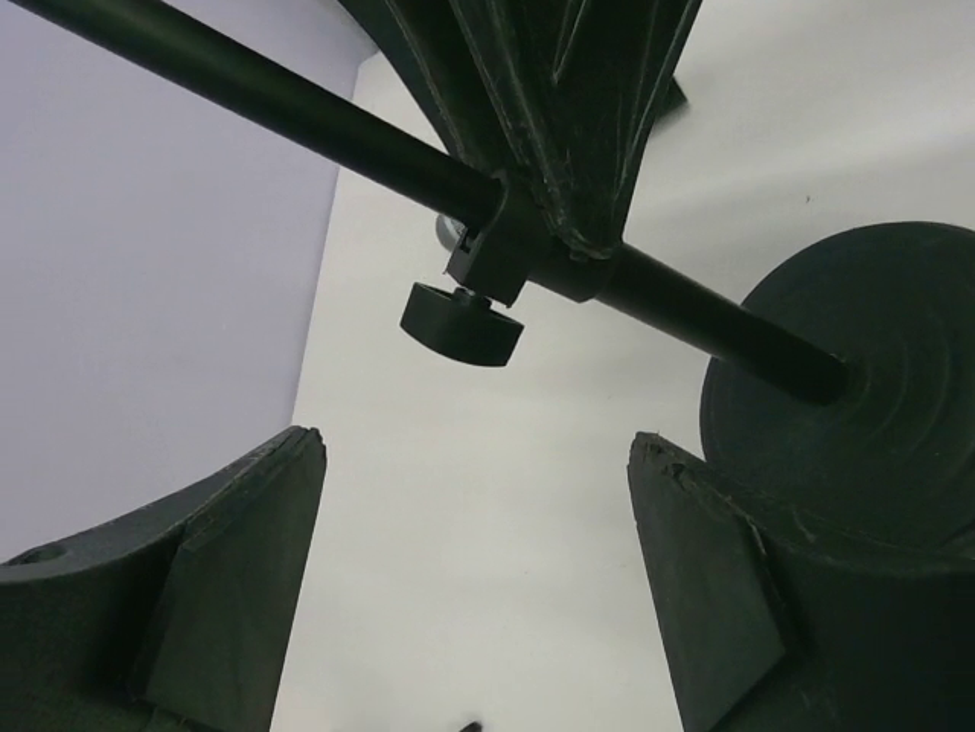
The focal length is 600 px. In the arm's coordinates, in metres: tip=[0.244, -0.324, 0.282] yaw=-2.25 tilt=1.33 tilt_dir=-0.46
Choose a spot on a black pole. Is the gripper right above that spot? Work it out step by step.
Black pole: pixel (147, 31)
Going straight down, the gripper lands at: (789, 525)
Gap right in the image ≈ 0.006 m (measured in the arm's xy plane; from this camera angle, the point appears left of the landing spot)
Gap up in the image ≈ 0.054 m
Image right, in the arm's axes = (cos(yaw), sin(yaw)) = (cos(-2.25), sin(-2.25)) = (-0.628, -0.778)
Image up, in the arm's axes = (-sin(yaw), cos(yaw)) = (0.778, -0.628)
Move = gap right × image right + gap up × image up = 0.006 × (-0.628, -0.778) + 0.054 × (0.778, -0.628) = (0.038, -0.039) m
Goal = tip + move = (0.244, -0.324) + (0.038, -0.039) = (0.282, -0.363) m
Distance to move = √(0.038² + (-0.039)²) = 0.054 m
Lined up (within 0.02 m)? 0.054 ≥ 0.02, so no
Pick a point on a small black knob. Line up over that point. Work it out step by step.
Small black knob: pixel (459, 327)
Going straight down, the gripper lands at: (789, 525)
Gap right in the image ≈ 0.012 m (measured in the arm's xy plane; from this camera angle, the point appears left of the landing spot)
Gap up in the image ≈ 0.020 m
Image right, in the arm's axes = (cos(yaw), sin(yaw)) = (cos(-2.25), sin(-2.25)) = (-0.628, -0.778)
Image up, in the arm's axes = (-sin(yaw), cos(yaw)) = (0.778, -0.628)
Move = gap right × image right + gap up × image up = 0.012 × (-0.628, -0.778) + 0.020 × (0.778, -0.628) = (0.008, -0.022) m
Goal = tip + move = (0.244, -0.324) + (0.008, -0.022) = (0.252, -0.346) m
Distance to move = √(0.008² + (-0.022)²) = 0.023 m
Lined up to begin with (within 0.02 m)? 0.023 ≥ 0.02, so no
